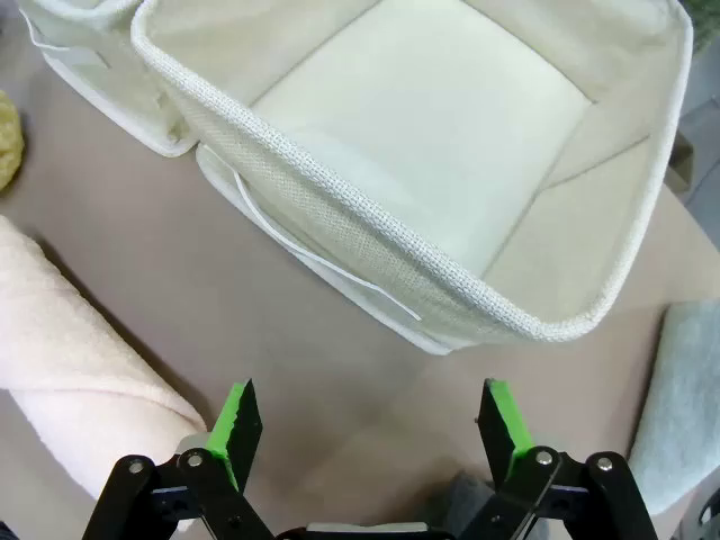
Query: Say which is more distant from the camera: the pink roll at [80, 371] or the spot at [617, 401].
Result: spot at [617, 401]
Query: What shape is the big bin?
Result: It is rectangular with rounded corners.
Query: What's nearer the camera in this picture, the spot at [437, 306] or the cream box at [450, 280]?
Result: cream box at [450, 280]
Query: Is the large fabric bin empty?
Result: Yes, there is nothing inside the large fabric bin.
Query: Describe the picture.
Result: A gripper with green-lined black fingers is over a brownish surface holding cream fabric bins, a pale pink rolled cloth and a grey-blue cloth.
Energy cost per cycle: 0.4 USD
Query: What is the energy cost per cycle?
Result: 0.4 USD
